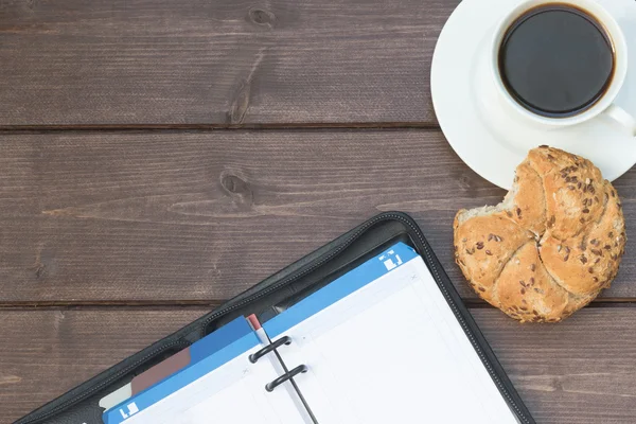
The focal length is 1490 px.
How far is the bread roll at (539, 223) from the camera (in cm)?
93.0
